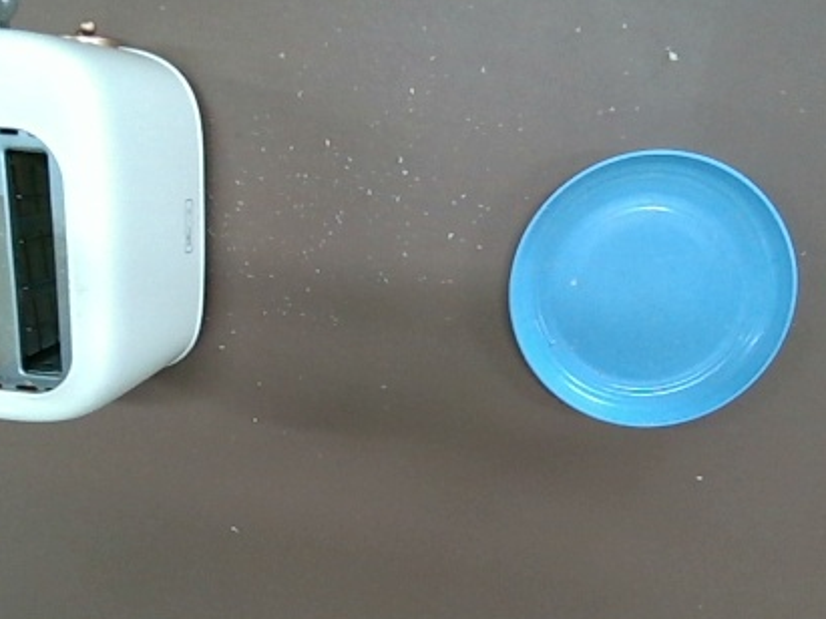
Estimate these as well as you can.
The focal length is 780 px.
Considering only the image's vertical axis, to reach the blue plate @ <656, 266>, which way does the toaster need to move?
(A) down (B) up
(A)
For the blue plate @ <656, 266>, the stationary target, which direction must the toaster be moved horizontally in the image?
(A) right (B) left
(A)
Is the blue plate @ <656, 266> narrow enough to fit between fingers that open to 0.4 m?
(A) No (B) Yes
(B)
